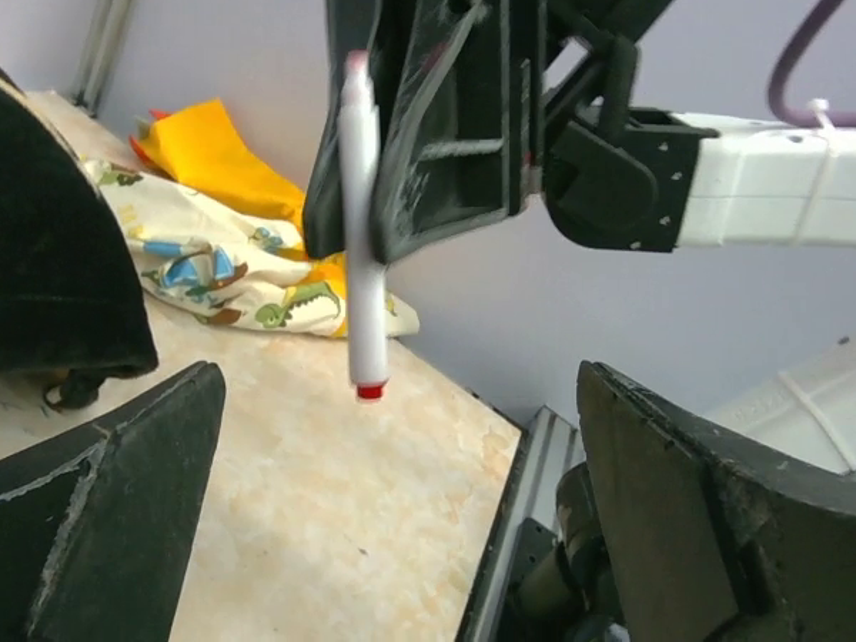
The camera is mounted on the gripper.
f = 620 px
The fingertips would draw level with the white pen at (360, 113) after a forward move of 5.2 centimetres.
The lateral shift required before the jaws line up with the white pen at (360, 113) is 0.9 centimetres to the left.
